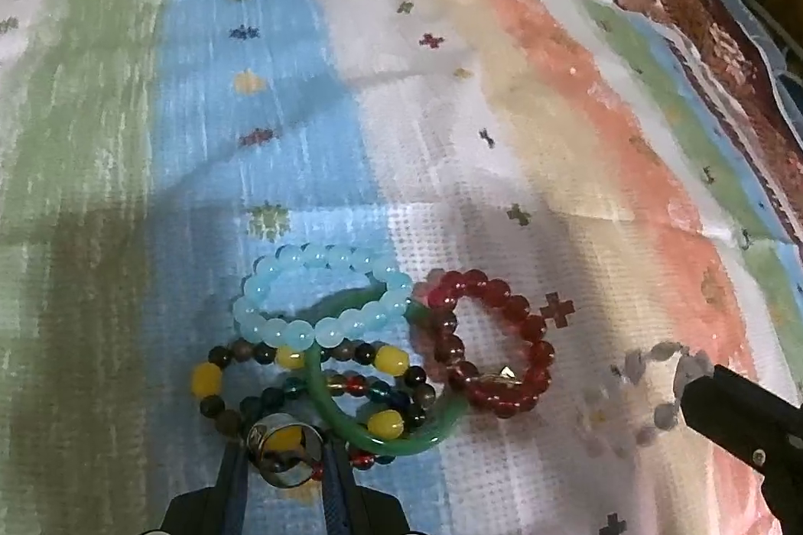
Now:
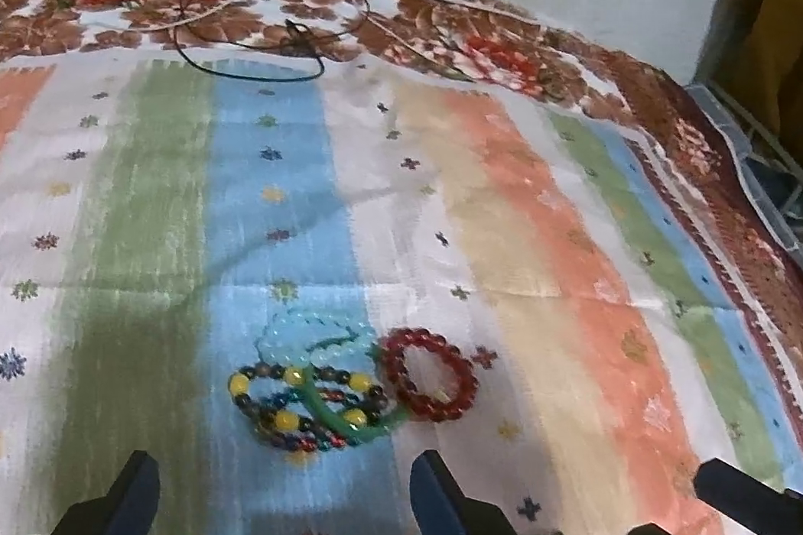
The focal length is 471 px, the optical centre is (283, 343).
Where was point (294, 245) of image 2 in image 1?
[281, 151]
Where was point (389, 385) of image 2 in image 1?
[434, 363]
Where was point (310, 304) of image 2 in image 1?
[310, 238]
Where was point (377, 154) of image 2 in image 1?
[387, 29]
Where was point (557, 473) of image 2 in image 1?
[644, 473]
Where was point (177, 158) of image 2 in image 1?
[115, 49]
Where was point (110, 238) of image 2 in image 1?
[21, 168]
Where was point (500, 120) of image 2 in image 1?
[530, 0]
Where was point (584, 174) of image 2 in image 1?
[630, 69]
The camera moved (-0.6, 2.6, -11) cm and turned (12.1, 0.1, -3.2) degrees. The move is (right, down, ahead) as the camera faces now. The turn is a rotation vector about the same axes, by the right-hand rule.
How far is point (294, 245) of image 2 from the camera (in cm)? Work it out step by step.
Same point in image 1: (281, 151)
Lens distortion: too large to triangulate
Depth: about 35.7 cm
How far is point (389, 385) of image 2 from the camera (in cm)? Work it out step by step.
Same point in image 1: (434, 363)
Lens distortion: small
Corrected for the turn = (434, 363) rotated by (-12.1, -0.1, 3.2) degrees = (434, 474)
Shift in y = 474 - 385 = 89 px
Pixels from centre = 474 - 343 = 131 px
Depth = (focal length * move down - pixels from centre * move ahead) / shift = (471 * 2.6 - 131 * (-11)) / 89 = (1224.6 - (-1441)) / 89 = 2665.6 / 89 = 30.0 cm
